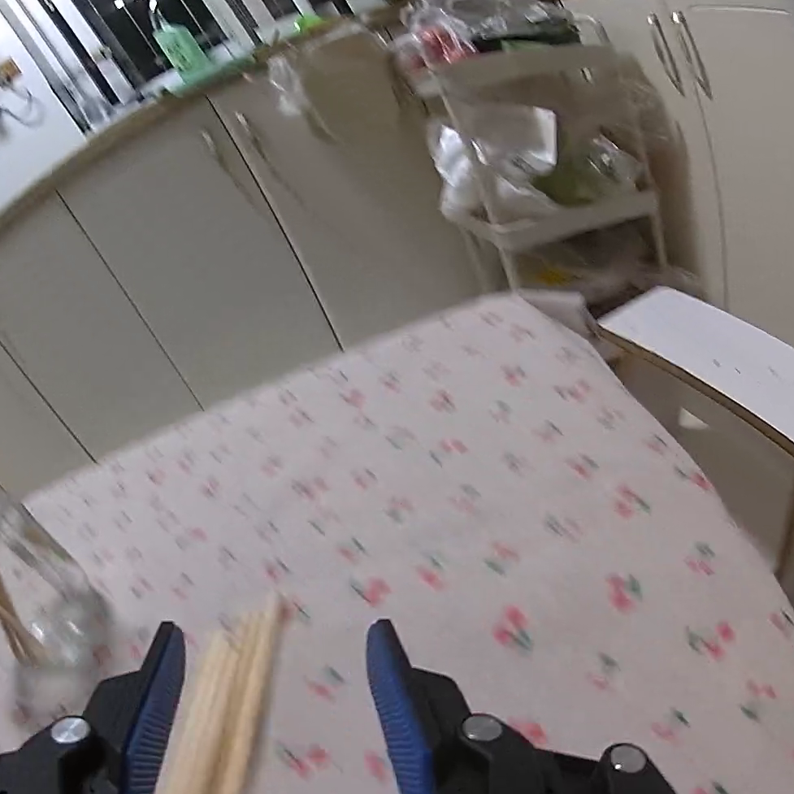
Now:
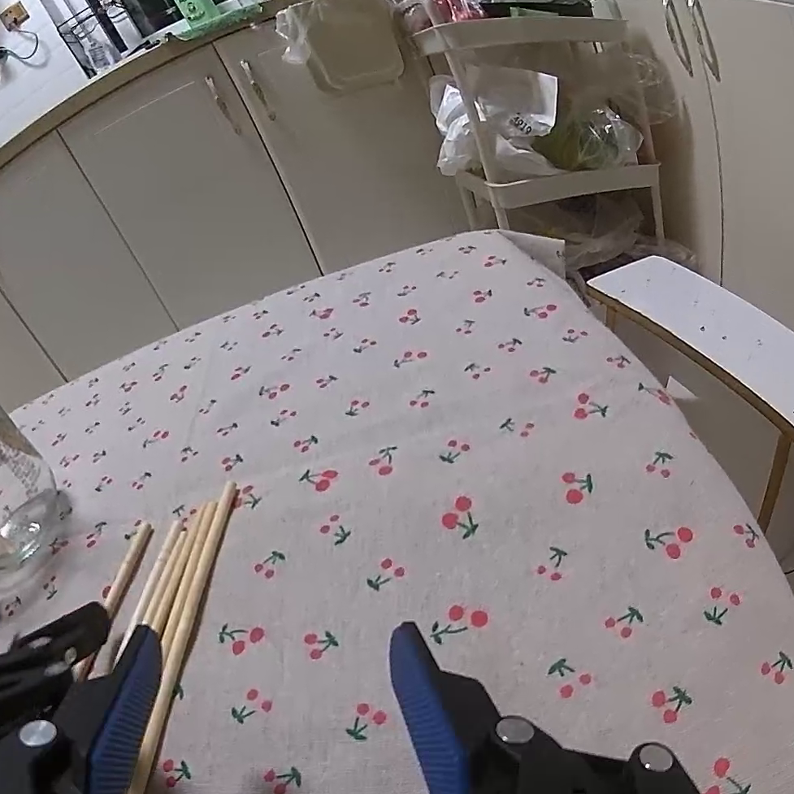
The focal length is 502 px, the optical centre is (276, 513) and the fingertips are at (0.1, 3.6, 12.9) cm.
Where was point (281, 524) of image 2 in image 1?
[334, 640]
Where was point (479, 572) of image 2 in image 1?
[535, 687]
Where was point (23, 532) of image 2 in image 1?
[61, 635]
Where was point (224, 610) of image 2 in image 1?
[285, 732]
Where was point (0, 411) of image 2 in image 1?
[31, 520]
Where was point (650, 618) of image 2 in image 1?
[694, 721]
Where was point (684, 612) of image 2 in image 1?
[725, 711]
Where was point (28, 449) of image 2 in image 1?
[63, 555]
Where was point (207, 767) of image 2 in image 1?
out of view
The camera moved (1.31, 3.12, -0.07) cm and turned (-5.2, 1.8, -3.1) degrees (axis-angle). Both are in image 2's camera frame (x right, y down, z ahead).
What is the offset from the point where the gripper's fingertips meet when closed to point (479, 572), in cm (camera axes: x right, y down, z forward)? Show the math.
In image 1: (535, 687)
Lens distortion: too large to triangulate
Depth ≈ 15.7 cm
Right of the camera ≈ 6.8 cm
Down from the camera ≈ 2.0 cm
Offset = (right, down, depth) - fingertips = (6.8, 2.0, 15.7) - (0.1, 3.6, 12.9) = (6.7, -1.6, 2.8) cm
Between the fingers? no
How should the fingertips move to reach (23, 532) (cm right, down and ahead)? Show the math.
In image 1: (61, 635)
Lens distortion: too large to triangulate
Depth ≈ 27.2 cm
Right of the camera ≈ -15.1 cm
Down from the camera ≈ 1.1 cm
Offset = (right, down, depth) - fingertips = (-15.1, 1.1, 27.2) - (0.1, 3.6, 12.9) = (-15.2, -2.5, 14.3) cm
Between the fingers? no
